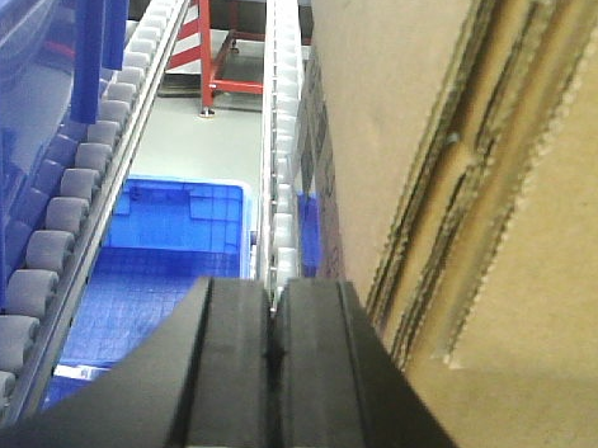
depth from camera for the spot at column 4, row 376 About 12.2 inches.
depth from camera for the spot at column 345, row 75 About 9.9 inches.
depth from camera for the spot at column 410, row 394 About 3.3 inches.
